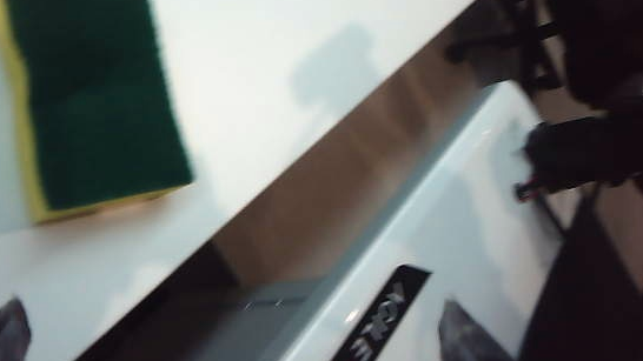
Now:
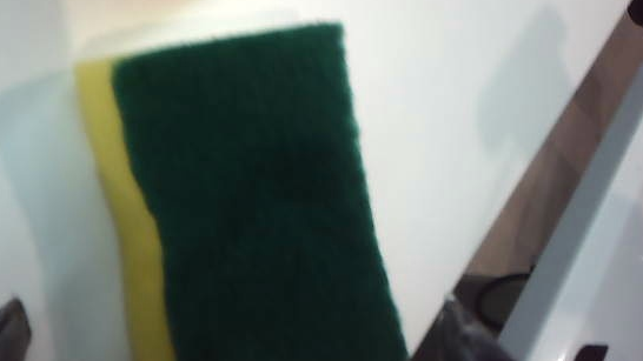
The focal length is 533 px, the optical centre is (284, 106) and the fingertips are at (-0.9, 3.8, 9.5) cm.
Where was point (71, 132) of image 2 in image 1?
out of view
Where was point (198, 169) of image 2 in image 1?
[51, 42]
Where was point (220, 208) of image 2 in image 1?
[64, 66]
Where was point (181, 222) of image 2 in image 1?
[40, 66]
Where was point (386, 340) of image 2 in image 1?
[176, 166]
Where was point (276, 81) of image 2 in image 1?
[102, 10]
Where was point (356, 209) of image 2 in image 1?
[158, 90]
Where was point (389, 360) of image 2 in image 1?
[177, 177]
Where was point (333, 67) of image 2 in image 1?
[143, 11]
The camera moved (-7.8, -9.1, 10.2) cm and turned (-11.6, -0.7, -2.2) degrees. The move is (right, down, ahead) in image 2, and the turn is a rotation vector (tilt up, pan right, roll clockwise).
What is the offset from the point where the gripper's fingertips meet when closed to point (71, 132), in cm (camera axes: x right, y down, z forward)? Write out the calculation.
In image 1: out of view, so can't triangulate
Depth ≈ 13.3 cm
Right of the camera = (x − centre x) × depth / focal length = (71 − 284) × 13.3 / 533 = -5.3 cm
Down from the camera = (y − centre y) × depth / focal length = (132 − 106) × 13.3 / 533 = 0.6 cm
Offset = (right, down, depth) − fingertips = (-5.3, 0.6, 13.3) − (-0.9, 3.8, 9.5) = (-4.4, -3.2, 3.8) cm
Would closing now pinch that exact spot? no
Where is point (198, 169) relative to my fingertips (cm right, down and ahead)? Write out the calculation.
In image 1: (51, 42)
Lens distortion: small
Corrected for the turn = (51, 42) rotated by (11.6, 0.7, 2.2) degrees = (53, -80)
Shift in y = -80 − 169 = -249 px
Pixels from centre = -80 − 106 = -186 px
Depth = (focal length × move down − pixels from centre × move ahead) / shift = (533 × (-9.1) − (-186) × 10.2) / (-249) = (-4850.3 − (-1897.2)) / (-249) = -2953.1 / (-249) = 11.9 cm
Right of the camera = (x − centre x) × depth / focal length = (198 − 284) × 11.9 / 533 = -1.9 cm
Down from the camera = (y − centre y) × depth / focal length = (169 − 106) × 11.9 / 533 = 1.4 cm
Offset = (right, down, depth) − fingertips = (-1.9, 1.4, 11.9) − (-0.9, 3.8, 9.5) = (-1.0, -2.4, 2.4) cm
Would closing now pinch that exact spot? no
